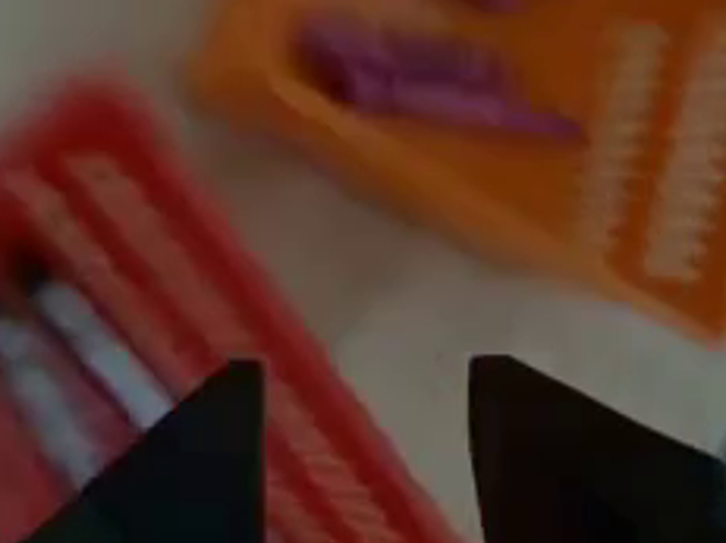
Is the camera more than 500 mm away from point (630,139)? No
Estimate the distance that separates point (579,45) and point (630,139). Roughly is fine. 32 mm
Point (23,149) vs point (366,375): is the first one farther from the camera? No
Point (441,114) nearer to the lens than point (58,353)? No
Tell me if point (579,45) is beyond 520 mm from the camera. No
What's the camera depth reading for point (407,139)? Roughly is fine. 259 mm
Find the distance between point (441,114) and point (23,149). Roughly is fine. 121 mm
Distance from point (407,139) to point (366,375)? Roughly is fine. 61 mm
